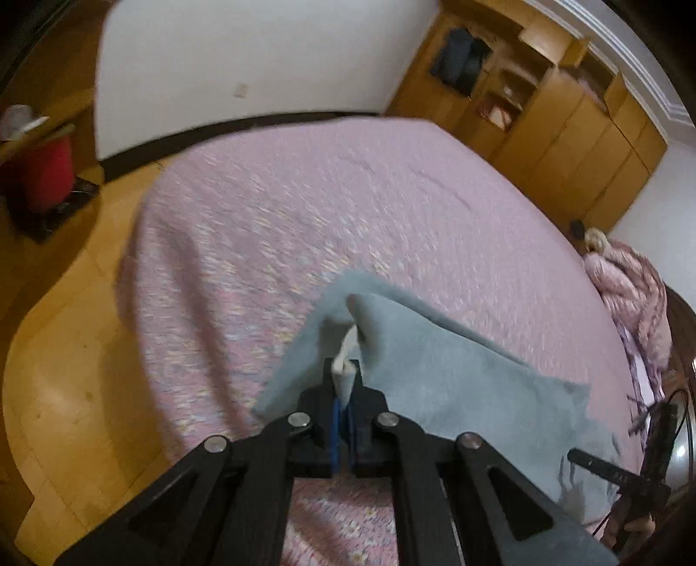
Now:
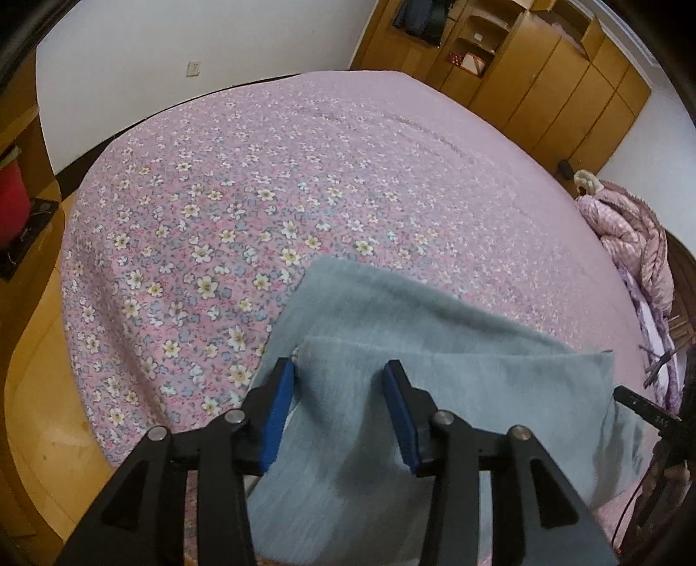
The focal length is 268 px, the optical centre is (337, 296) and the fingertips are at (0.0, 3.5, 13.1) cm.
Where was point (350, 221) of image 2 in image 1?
[372, 250]
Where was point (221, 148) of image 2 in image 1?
[283, 180]
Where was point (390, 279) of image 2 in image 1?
[395, 291]
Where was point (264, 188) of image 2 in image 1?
[315, 217]
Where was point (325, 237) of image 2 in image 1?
[354, 258]
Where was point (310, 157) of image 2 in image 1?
[348, 199]
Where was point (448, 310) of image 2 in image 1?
[432, 319]
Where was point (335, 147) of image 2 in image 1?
[367, 194]
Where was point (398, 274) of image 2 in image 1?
[401, 290]
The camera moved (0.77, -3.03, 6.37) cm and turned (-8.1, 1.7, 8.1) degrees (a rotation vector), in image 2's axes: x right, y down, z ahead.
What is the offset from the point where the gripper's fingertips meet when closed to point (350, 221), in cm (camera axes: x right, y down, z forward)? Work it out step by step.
Same point in image 1: (372, 250)
Lens distortion: small
Corrected for the turn = (372, 250) rotated by (8.1, -1.7, -8.1) degrees = (355, 206)
Parallax in y = 206 - 221 = -15 px
Pixels from centre = 206 - 296 = -90 px
Depth = (focal length × move down - pixels from centre × move ahead) / parallax = (268 × (-3.03) - (-90) × 6.37) / (-15) = (-812.04 - (-573.3)) / (-15) = -238.74 / (-15) = 15.9 cm
Right of the camera ≈ 0.8 cm
Down from the camera ≈ -4.6 cm
Offset = (right, down, depth) - fingertips = (0.8, -4.6, 15.9) - (0.0, 3.5, 13.1) = (0.8, -8.1, 2.8) cm
Between the fingers? no
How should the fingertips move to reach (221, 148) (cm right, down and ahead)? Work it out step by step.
Same point in image 1: (283, 180)
Lens distortion: too large to triangulate
Depth ≈ 16.6 cm
Right of the camera ≈ -8.7 cm
Down from the camera ≈ -11.1 cm
Offset = (right, down, depth) - fingertips = (-8.7, -11.1, 16.6) - (0.0, 3.5, 13.1) = (-8.7, -14.6, 3.5) cm
Between the fingers? no
